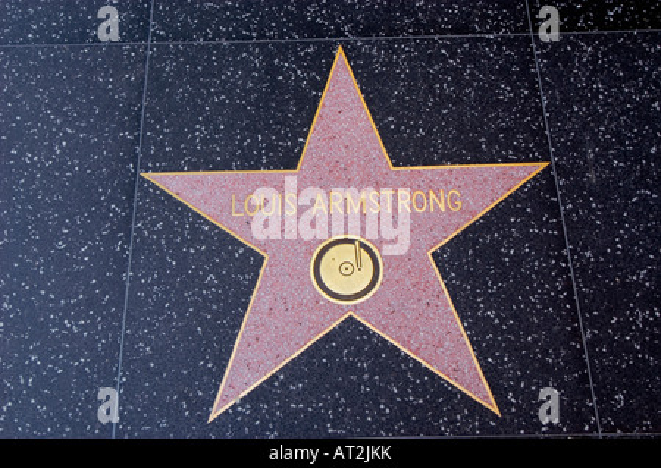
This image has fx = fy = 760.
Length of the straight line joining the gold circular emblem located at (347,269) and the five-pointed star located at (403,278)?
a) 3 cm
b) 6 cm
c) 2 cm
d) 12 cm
d
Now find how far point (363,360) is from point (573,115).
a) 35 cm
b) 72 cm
b
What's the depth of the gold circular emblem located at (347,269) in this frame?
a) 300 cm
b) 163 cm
b
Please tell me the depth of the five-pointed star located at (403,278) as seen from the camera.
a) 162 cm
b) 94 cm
a
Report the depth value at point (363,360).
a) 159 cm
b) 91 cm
a
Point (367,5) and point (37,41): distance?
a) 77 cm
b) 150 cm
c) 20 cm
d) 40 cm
a
